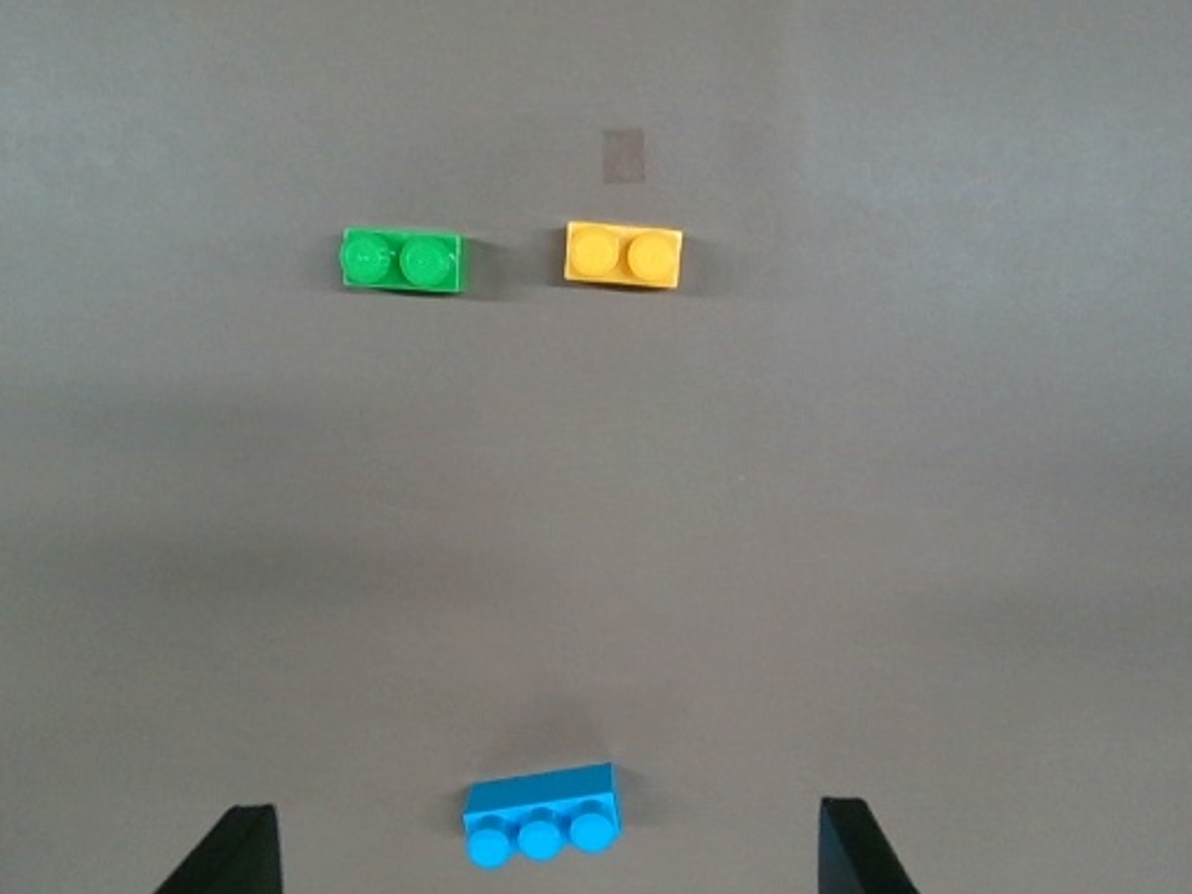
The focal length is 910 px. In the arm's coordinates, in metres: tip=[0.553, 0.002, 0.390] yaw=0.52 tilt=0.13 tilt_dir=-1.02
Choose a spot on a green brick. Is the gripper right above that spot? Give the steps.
Green brick: pixel (400, 259)
Going straight down, the gripper lands at: (591, 436)
Gap right in the picture ≈ -0.098 m
Gap up in the picture ≈ 0.105 m
Picture right, in the arm's axes = (cos(yaw), sin(yaw)) = (cos(0.52), sin(0.52)) = (0.868, 0.497)
Picture up, in the arm's axes = (-sin(yaw), cos(yaw)) = (-0.497, 0.868)
Move = gap right × picture right + gap up × picture up = -0.098 × (0.868, 0.497) + 0.105 × (-0.497, 0.868) = (-0.137, 0.042) m
Goal = tip + move = (0.553, 0.002) + (-0.137, 0.042) = (0.416, 0.044) m
Distance to move = √((-0.137)² + 0.042²) = 0.143 m
Lined up (within 0.02 m)? 0.143 ≥ 0.02, so no
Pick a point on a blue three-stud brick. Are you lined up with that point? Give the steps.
Blue three-stud brick: pixel (539, 815)
Going straight down, the gripper lands at: (591, 436)
Gap right in the picture ≈ -0.037 m
Gap up in the picture ≈ -0.234 m
Picture right, in the arm's axes = (cos(yaw), sin(yaw)) = (cos(0.52), sin(0.52)) = (0.868, 0.497)
Picture up, in the arm's axes = (-sin(yaw), cos(yaw)) = (-0.497, 0.868)
Move = gap right × picture right + gap up × picture up = -0.037 × (0.868, 0.497) + (-0.234) × (-0.497, 0.868) = (0.084, -0.222) m
Goal = tip + move = (0.553, 0.002) + (0.084, -0.222) = (0.637, -0.220) m
Distance to move = √(0.084² + (-0.222)²) = 0.237 m
Lined up (within 0.02 m)? 0.237 ≥ 0.02, so no
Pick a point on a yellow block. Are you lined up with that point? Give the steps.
Yellow block: pixel (624, 255)
Going straight down, the gripper lands at: (591, 436)
Gap right in the picture ≈ 0.021 m
Gap up in the picture ≈ 0.105 m
Picture right, in the arm's axes = (cos(yaw), sin(yaw)) = (cos(0.52), sin(0.52)) = (0.868, 0.497)
Picture up, in the arm's axes = (-sin(yaw), cos(yaw)) = (-0.497, 0.868)
Move = gap right × picture right + gap up × picture up = 0.021 × (0.868, 0.497) + 0.105 × (-0.497, 0.868) = (-0.034, 0.102) m
Goal = tip + move = (0.553, 0.002) + (-0.034, 0.102) = (0.519, 0.104) m
Distance to move = √((-0.034)² + 0.102²) = 0.108 m
Lined up (within 0.02 m)? 0.108 ≥ 0.02, so no
